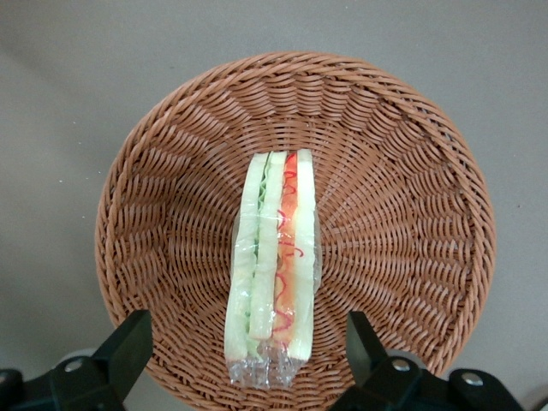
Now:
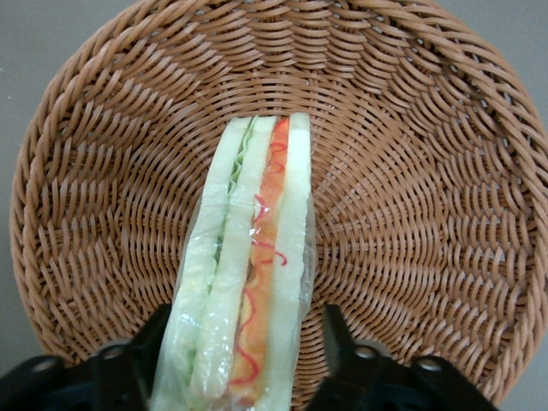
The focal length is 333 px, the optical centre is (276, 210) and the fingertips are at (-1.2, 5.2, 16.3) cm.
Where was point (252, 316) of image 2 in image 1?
[284, 289]
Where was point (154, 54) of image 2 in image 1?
[199, 112]
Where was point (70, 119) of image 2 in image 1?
[140, 161]
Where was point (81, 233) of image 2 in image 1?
[141, 244]
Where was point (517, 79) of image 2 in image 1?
[452, 124]
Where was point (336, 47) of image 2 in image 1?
[327, 102]
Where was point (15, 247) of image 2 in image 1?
[98, 254]
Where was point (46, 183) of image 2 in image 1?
[121, 208]
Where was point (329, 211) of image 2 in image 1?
[328, 219]
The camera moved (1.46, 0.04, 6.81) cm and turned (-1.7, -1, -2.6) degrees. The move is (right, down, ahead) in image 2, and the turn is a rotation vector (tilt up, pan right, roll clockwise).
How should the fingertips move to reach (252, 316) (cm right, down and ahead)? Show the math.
Same point in image 1: (284, 289)
Lens distortion: small
Corrected for the turn = (284, 289) rotated by (1.7, 1, 2.6) degrees = (286, 279)
Disparity in y = 279 - 316 = -37 px
Pixels from centre = 279 - 210 = 69 px
Depth = (focal length · move down - pixels from centre · move ahead) / disparity = (333 · 0.04 - 69 · 6.81) / (-37) = (13.32 - 469.89) / (-37) = -456.57 / (-37) = 12.3 cm
Right of the camera = (x - centre x) · depth / focal length = (252 - 276) · 12.3 / 333 = -0.9 cm
Down from the camera = (y - centre y) · depth / focal length = (316 - 210) · 12.3 / 333 = 3.9 cm
Offset = (right, down, depth) - fingertips = (-0.9, 3.9, 12.3) - (-1.2, 5.2, 16.3) = (0.3, -1.3, -4.0) cm
Between the fingers? no
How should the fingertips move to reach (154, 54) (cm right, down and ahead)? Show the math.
Same point in image 1: (199, 112)
Lens distortion: small
Corrected for the turn = (199, 112) rotated by (1.7, 1, 2.6) degrees = (209, 98)
Disparity in x = 209 - 154 = 55 px
Pixels from centre = 209 - 276 = -67 px
Depth = (focal length · move right - pixels from centre · move ahead) / disparity = (333 · 1.46 - (-67) · 6.81) / 55 = (486.18 - (-456.27)) / 55 = 942.45 / 55 = 17.1 cm
Right of the camera = (x - centre x) · depth / focal length = (154 - 276) · 17.1 / 333 = -6.3 cm
Down from the camera = (y - centre y) · depth / focal length = (54 - 210) · 17.1 / 333 = -8.0 cm
Offset = (right, down, depth) - fingertips = (-6.3, -8.0, 17.1) - (-1.2, 5.2, 16.3) = (-5.1, -13.2, 0.8) cm
Between the fingers? no
